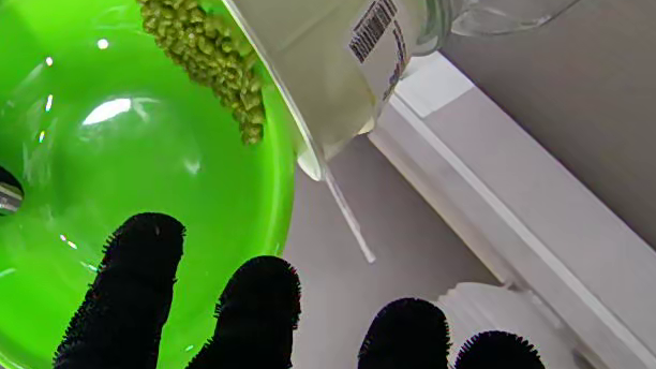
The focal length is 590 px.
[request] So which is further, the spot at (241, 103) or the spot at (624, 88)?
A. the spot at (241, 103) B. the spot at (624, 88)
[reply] B. the spot at (624, 88)
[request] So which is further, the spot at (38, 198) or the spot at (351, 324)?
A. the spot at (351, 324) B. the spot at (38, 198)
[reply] A. the spot at (351, 324)
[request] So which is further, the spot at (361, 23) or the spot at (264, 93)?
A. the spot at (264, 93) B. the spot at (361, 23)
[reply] A. the spot at (264, 93)
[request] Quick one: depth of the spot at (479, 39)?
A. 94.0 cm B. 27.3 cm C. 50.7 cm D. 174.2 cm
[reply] C. 50.7 cm
